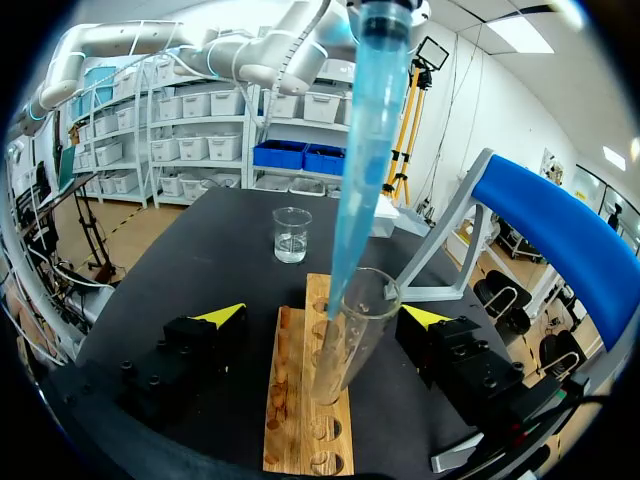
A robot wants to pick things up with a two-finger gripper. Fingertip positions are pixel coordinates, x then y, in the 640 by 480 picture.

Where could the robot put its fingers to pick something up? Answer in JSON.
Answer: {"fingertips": [[266, 228], [315, 232]]}

